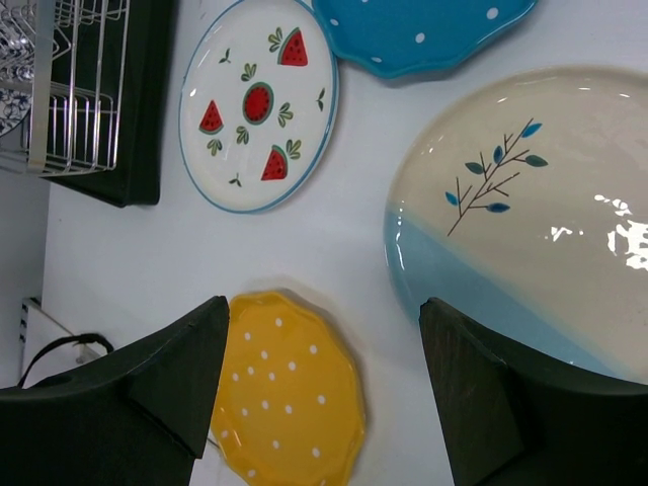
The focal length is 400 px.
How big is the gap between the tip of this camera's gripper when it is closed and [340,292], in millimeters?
197

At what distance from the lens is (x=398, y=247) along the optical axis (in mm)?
307

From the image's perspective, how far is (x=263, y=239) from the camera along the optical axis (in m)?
0.394

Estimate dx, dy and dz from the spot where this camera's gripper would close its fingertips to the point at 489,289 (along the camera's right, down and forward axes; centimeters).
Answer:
(11.0, 0.6, 12.2)

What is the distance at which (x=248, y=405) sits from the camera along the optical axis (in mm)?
399

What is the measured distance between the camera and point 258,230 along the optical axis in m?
0.398

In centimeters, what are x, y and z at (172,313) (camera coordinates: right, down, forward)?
(-19.3, 7.9, 48.2)

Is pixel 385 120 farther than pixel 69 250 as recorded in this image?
No

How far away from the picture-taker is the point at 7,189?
67.4 centimetres

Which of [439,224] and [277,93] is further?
[277,93]

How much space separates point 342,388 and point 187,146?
0.983ft

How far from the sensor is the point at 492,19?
0.263 meters

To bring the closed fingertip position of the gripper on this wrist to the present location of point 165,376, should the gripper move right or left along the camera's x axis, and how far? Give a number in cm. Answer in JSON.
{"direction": "left", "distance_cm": 3.6}

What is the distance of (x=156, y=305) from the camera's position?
0.502 m

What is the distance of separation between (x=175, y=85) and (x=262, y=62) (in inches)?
5.82

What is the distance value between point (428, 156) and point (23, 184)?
2.395 feet

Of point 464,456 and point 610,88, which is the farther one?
point 610,88

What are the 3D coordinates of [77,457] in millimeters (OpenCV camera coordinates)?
(-39, 32, 60)

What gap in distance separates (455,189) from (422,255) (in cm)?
5.3

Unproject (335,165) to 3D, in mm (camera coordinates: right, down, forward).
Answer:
(4, -71, 345)

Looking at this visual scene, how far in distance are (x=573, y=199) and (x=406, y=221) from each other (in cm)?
11.0

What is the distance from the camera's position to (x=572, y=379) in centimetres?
7.3

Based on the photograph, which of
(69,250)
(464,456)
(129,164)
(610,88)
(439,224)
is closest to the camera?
(464,456)

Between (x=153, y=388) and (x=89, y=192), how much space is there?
50.8cm

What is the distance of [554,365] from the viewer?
0.084 metres

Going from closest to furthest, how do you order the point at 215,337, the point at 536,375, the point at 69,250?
1. the point at 536,375
2. the point at 215,337
3. the point at 69,250

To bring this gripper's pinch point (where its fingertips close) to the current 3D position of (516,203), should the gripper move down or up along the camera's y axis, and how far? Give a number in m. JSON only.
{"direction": "up", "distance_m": 0.051}
